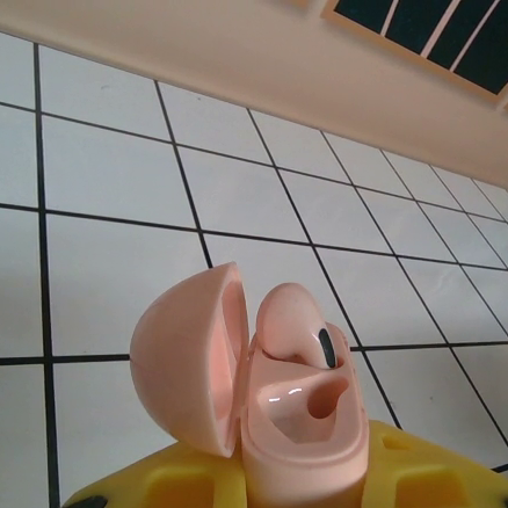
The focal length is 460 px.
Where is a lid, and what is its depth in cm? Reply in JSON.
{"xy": [191, 360], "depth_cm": 7.0}
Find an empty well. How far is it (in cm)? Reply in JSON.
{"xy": [323, 405], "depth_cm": 8.5}
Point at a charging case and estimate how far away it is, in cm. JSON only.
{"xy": [303, 441], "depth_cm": 7.6}
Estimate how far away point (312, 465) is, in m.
0.07
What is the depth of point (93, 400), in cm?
21.1
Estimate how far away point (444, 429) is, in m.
0.31
